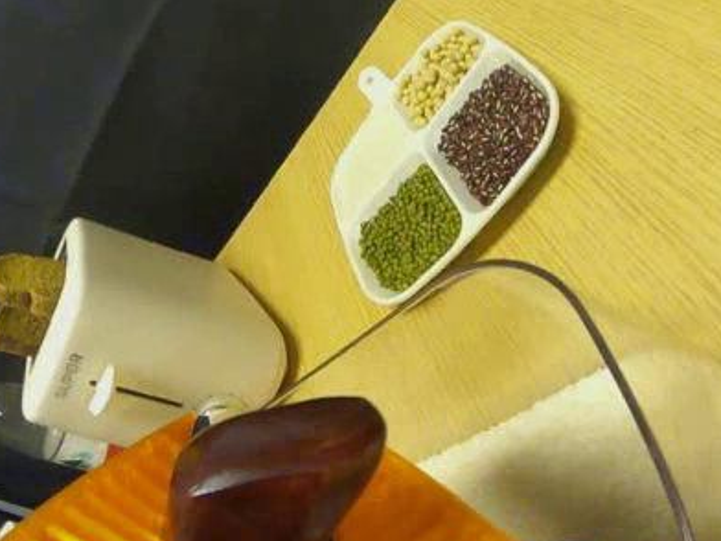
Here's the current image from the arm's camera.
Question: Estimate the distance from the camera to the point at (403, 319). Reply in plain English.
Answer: 326 mm from the camera.

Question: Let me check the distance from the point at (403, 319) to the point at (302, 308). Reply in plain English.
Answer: ~113 mm

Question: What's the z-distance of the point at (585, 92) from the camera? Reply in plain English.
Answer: Maybe 271 mm.

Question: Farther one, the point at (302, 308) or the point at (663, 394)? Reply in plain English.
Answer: The more distant is the point at (302, 308).

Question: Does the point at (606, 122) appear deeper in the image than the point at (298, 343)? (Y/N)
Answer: N

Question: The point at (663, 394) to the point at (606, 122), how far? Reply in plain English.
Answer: Roughly 143 mm.

